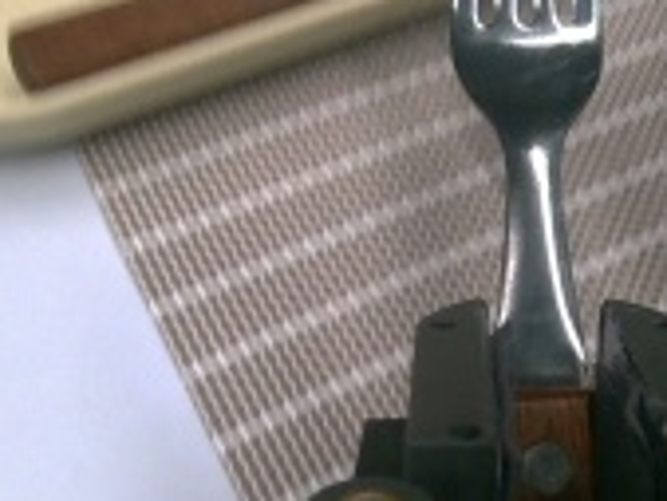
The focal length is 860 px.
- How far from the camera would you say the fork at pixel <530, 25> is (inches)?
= 5
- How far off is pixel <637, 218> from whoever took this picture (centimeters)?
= 15
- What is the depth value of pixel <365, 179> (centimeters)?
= 15
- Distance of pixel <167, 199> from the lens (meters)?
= 0.15
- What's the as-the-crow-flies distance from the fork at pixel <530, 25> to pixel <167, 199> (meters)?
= 0.07
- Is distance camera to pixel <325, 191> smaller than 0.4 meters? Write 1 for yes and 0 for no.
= 1
